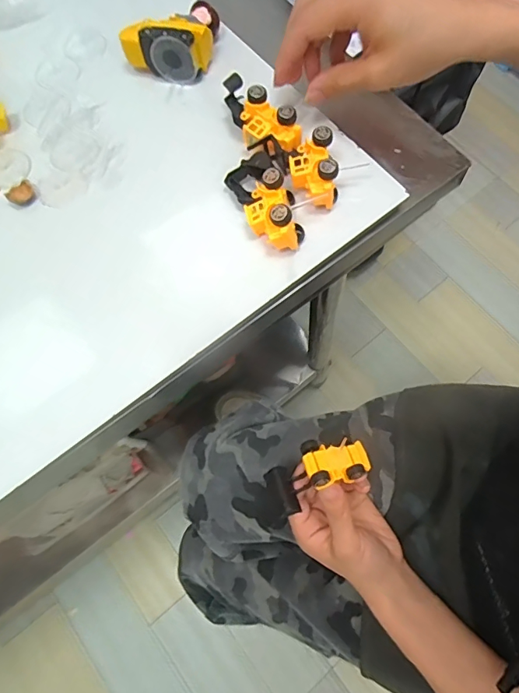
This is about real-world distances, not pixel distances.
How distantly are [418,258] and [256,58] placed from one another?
897 millimetres

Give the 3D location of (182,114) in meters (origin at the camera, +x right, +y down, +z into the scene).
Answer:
(-0.064, -0.200, 0.384)

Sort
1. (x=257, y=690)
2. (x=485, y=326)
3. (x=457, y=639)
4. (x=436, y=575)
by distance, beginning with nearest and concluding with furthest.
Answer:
(x=457, y=639) → (x=436, y=575) → (x=257, y=690) → (x=485, y=326)

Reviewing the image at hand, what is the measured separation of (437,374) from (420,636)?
76.3cm

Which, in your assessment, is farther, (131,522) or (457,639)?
(131,522)

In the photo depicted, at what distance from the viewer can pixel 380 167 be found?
0.351m

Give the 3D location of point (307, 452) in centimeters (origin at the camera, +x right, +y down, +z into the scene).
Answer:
(4.2, 8.6, 36.8)

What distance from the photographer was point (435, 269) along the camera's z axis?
3.835 feet

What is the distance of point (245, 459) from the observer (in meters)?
0.437

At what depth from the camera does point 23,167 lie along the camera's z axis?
0.375 meters

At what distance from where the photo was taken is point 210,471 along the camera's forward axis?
43.9cm

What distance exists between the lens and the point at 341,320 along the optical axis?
3.595ft

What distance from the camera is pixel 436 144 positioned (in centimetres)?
37.5

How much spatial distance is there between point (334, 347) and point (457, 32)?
84.3 centimetres

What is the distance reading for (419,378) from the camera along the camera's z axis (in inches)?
41.62

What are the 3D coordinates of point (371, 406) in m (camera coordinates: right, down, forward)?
(0.125, 0.065, 0.478)

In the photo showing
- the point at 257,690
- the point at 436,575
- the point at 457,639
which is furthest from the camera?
the point at 257,690

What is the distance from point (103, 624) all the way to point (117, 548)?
0.447ft

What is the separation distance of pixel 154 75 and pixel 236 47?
8.1cm

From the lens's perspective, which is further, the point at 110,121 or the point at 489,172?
the point at 489,172

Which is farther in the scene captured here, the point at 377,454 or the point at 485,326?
the point at 485,326

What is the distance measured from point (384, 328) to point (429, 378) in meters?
0.165

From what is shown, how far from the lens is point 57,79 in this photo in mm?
402
